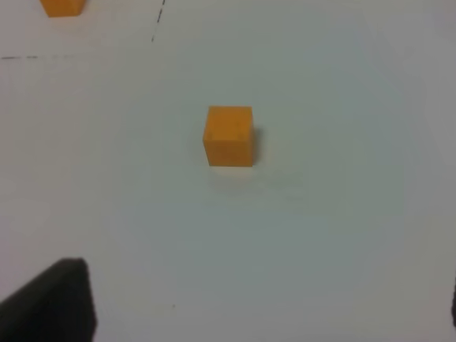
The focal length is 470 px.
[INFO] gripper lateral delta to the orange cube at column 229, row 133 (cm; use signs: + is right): -2.2
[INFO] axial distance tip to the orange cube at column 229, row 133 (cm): 28.8
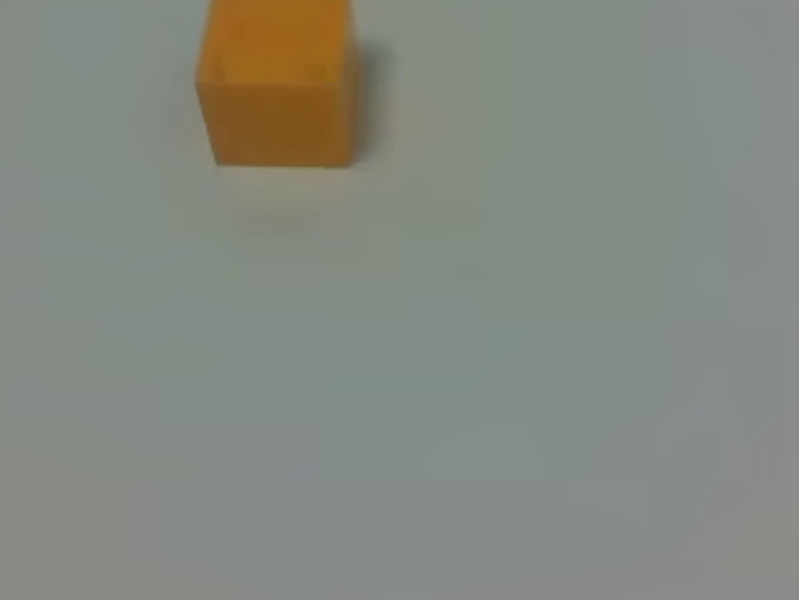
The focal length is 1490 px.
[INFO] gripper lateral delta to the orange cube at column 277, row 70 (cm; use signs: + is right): -1.5
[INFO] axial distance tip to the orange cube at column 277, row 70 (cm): 28.6
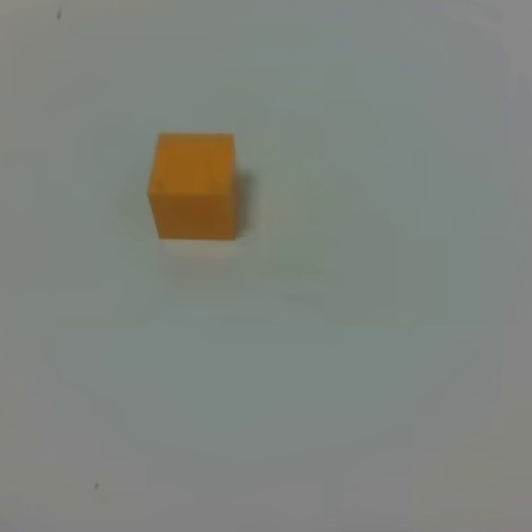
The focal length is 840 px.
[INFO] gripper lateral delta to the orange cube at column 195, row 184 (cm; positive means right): -2.2
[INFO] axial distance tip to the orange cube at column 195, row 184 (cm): 28.7
